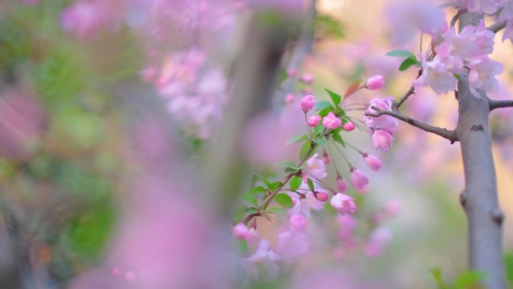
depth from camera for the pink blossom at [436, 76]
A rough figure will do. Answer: The pink blossom at [436, 76] sits 58 cm from the camera.
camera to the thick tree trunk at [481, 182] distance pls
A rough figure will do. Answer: The distance from the camera to the thick tree trunk at [481, 182] is 49 cm.
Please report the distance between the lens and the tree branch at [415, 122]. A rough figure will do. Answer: The tree branch at [415, 122] is at a depth of 55 cm.
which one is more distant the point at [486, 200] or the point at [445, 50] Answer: Ranking the point at [486, 200] and the point at [445, 50] by depth, the farther comes out as the point at [445, 50].
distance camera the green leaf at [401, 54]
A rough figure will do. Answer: The distance from the camera to the green leaf at [401, 54] is 59 cm.
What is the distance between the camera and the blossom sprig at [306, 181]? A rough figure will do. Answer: The blossom sprig at [306, 181] appears at a camera distance of 64 cm.
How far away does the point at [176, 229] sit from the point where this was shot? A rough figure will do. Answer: From where the picture was taken, the point at [176, 229] is about 62 cm away.
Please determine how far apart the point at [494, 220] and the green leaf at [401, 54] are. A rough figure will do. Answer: As the crow flies, the point at [494, 220] to the green leaf at [401, 54] is 18 cm.
